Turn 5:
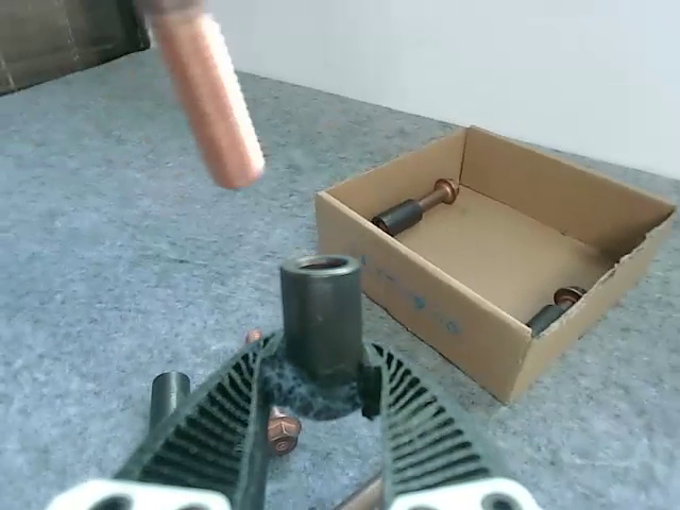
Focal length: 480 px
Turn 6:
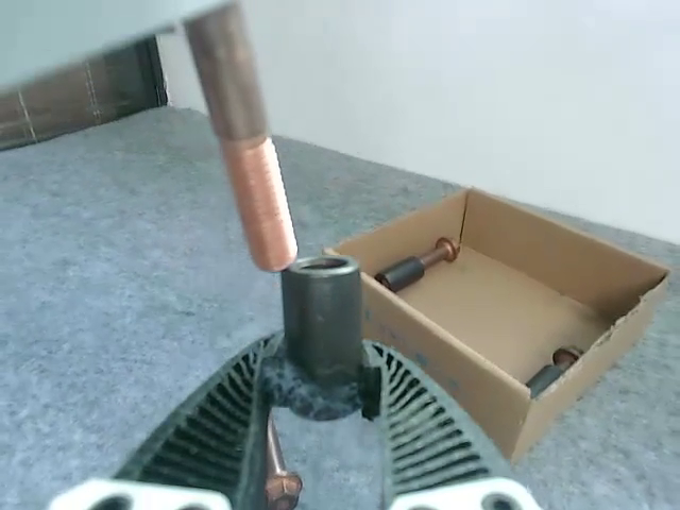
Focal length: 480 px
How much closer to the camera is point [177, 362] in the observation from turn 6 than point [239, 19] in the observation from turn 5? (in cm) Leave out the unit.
29.1
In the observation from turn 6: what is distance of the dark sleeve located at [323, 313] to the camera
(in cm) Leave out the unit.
10.0
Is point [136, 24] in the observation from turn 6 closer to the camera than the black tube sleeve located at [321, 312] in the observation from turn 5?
yep
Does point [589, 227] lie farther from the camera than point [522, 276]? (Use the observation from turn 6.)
yep
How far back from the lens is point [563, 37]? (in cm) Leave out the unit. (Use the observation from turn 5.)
39.1
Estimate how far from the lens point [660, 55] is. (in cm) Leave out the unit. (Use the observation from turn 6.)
35.7
